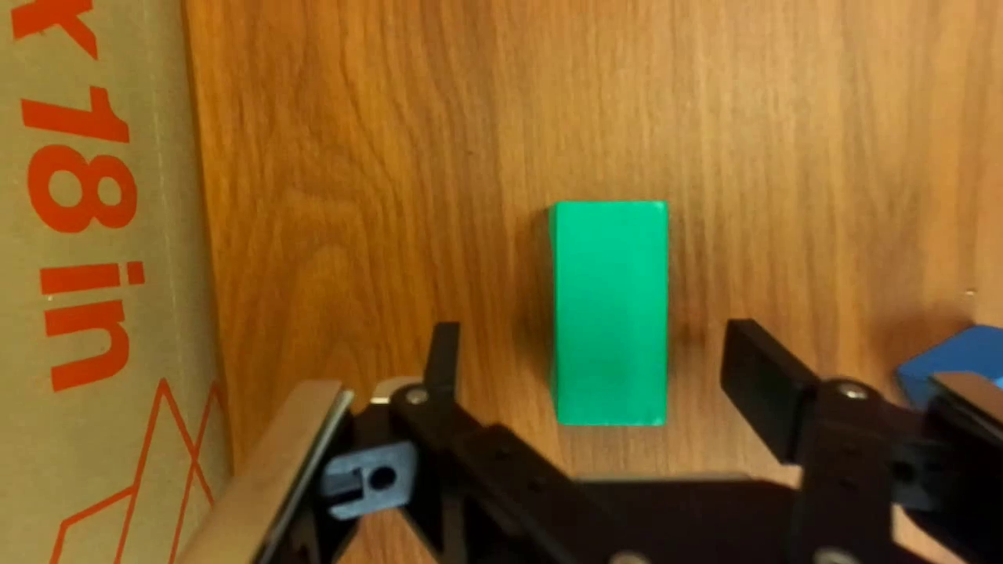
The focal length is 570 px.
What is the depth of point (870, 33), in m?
0.183
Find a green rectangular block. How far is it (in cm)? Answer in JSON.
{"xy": [607, 233], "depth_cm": 15.9}
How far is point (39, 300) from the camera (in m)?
0.152
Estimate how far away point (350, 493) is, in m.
0.112
